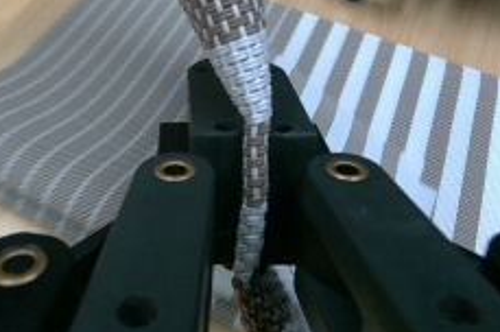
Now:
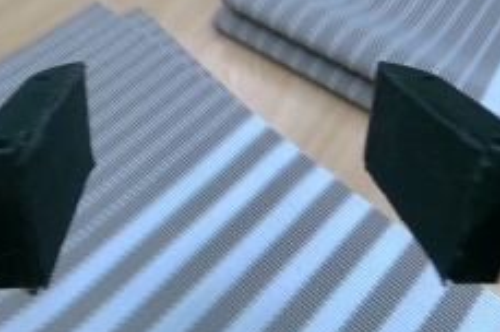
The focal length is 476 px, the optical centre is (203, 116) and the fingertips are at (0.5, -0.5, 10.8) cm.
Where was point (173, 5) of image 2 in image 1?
out of view
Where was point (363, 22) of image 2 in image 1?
[67, 147]
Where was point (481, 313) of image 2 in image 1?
out of view
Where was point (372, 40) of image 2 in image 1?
[65, 176]
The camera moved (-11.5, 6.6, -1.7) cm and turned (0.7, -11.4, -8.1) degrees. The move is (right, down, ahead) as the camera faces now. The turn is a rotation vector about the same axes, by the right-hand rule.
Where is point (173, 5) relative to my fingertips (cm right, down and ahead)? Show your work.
Match in image 1: out of view, so can't triangulate
Depth by eye ≈ 33.2 cm
Right of the camera = (x - centre x) × depth / focal length = (173 - 203) × 33.2 / 476 = -2.1 cm
Down from the camera = (y - centre y) × depth / focal length = (5 - 116) × 33.2 / 476 = -7.7 cm
Offset = (right, down, depth) - fingertips = (-2.1, -7.7, 33.2) - (0.5, -0.5, 10.8) = (-2.6, -7.2, 22.4) cm
Is that point where the fingertips would close? no
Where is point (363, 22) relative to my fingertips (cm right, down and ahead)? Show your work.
Match in image 1: (67, 147)
Lens distortion: small
With the camera's turn undone = (67, 147) rotated by (-0.7, 11.4, 8.1) degrees = (162, 139)
Shift in x = 162 - 363 = -201 px
Pixels from centre = 162 - 203 = -41 px
Depth = (focal length × move right - pixels from centre × move ahead) / shift = (476 × (-11.5) - (-41) × (-1.7)) / (-201) = (-5474 - 69.7) / (-201) = -5543.7 / (-201) = 27.6 cm
Right of the camera = (x - centre x) × depth / focal length = (363 - 203) × 27.6 / 476 = 9.3 cm
Down from the camera = (y - centre y) × depth / focal length = (22 - 116) × 27.6 / 476 = -5.5 cm
Offset = (right, down, depth) - fingertips = (9.3, -5.5, 27.6) - (0.5, -0.5, 10.8) = (8.8, -5.0, 16.8) cm
Is that point where the fingertips would close? no
